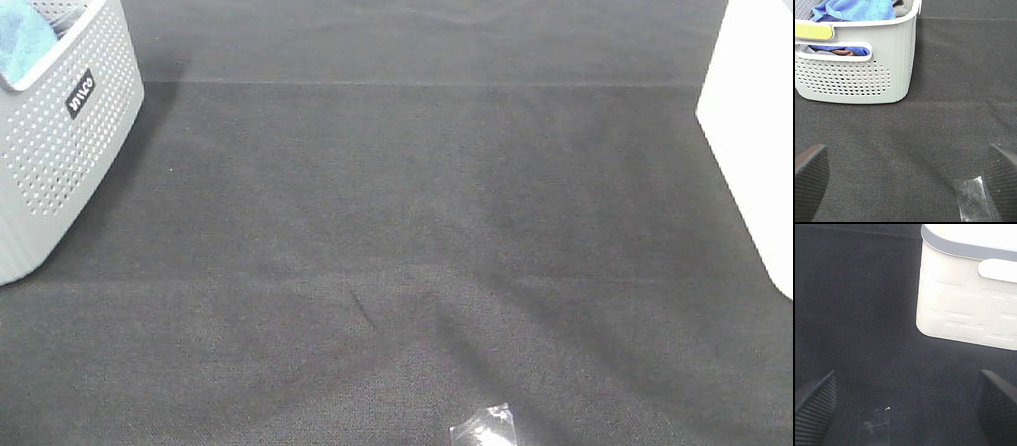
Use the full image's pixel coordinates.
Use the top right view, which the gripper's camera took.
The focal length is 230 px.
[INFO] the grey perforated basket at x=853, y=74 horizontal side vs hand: Left.
